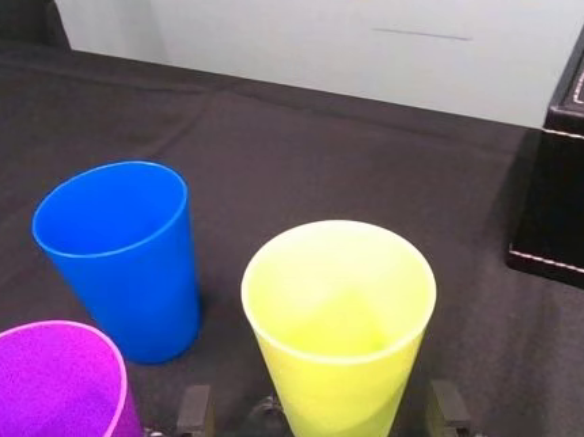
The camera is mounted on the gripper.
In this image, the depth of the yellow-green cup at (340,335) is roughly 22 cm.
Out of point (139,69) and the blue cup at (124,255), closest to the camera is the blue cup at (124,255).
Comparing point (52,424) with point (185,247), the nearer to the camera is point (52,424).
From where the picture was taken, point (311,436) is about 20 cm away.
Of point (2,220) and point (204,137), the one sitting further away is point (204,137).
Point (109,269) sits 20 cm from the camera.
